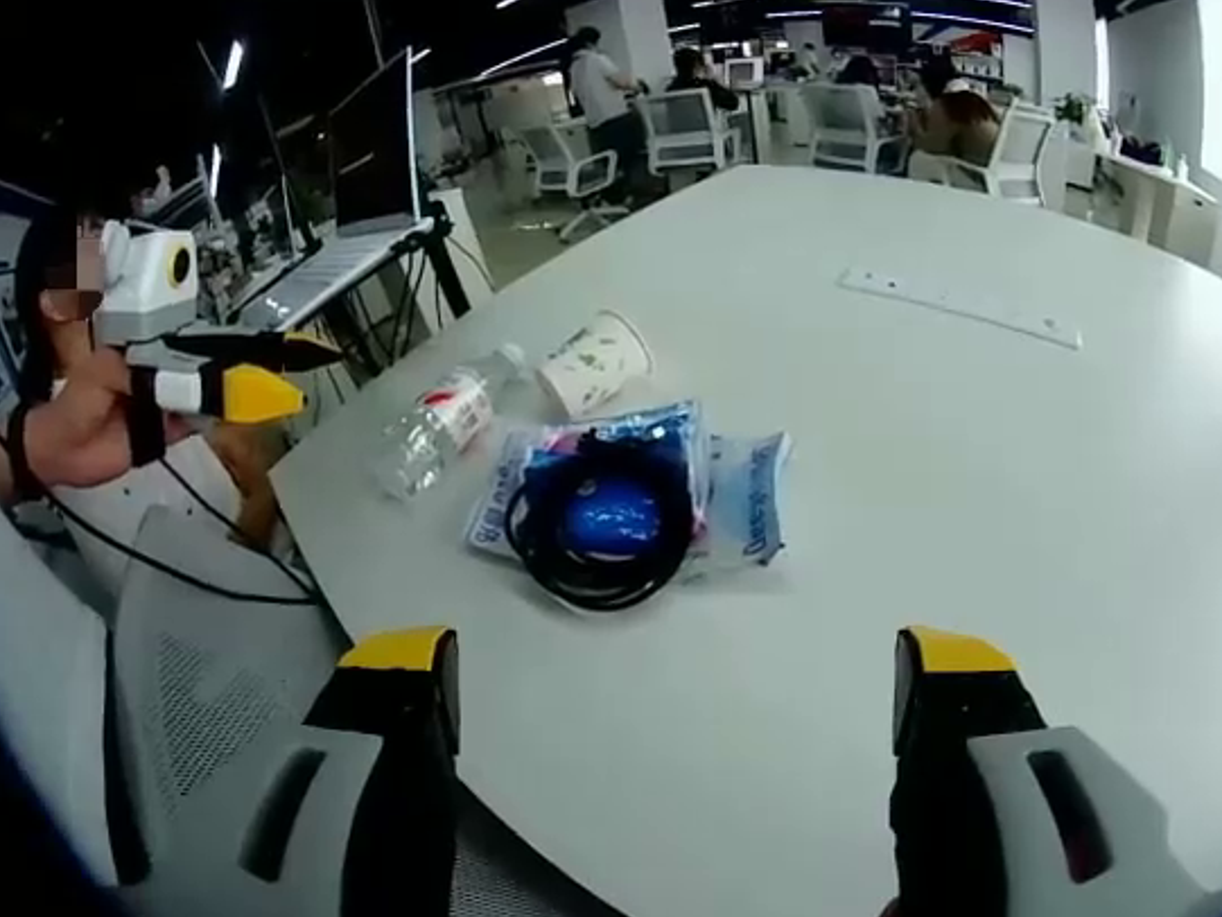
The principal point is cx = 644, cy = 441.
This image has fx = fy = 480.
Taking the camera as the origin, where is the cup? Express it as x, y, z in cm along x right, y down, z forward. (-4.5, -5.3, 37.0)
Provide the 3D position vector of the bottle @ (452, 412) in the camera's frame, axes x right, y down, z forward, in cm. (-16.9, -0.9, 36.2)
